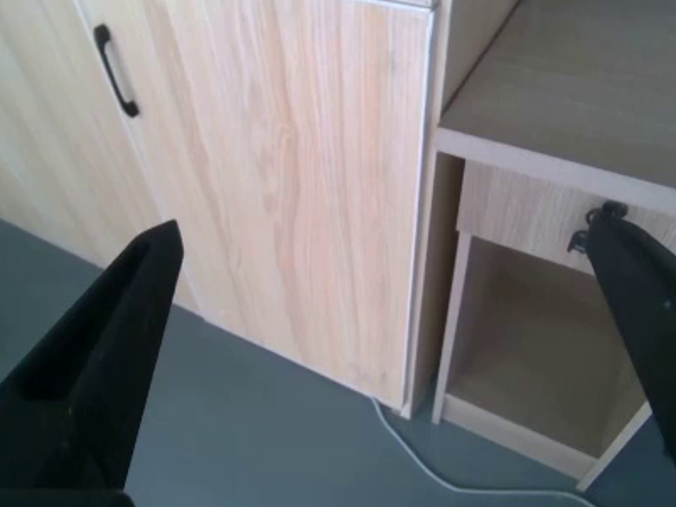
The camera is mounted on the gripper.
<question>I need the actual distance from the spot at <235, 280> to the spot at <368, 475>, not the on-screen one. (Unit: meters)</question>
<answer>About 0.405 meters.</answer>
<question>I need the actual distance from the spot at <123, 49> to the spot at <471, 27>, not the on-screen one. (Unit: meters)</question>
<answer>About 0.388 meters.</answer>
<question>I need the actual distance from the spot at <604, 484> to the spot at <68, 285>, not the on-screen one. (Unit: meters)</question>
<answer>About 1.126 meters.</answer>
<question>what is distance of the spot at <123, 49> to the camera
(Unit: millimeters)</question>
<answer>About 631 millimeters.</answer>
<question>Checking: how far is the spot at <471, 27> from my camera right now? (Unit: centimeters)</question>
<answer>About 51.6 centimeters.</answer>
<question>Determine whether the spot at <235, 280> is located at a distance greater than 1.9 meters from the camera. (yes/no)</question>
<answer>No.</answer>
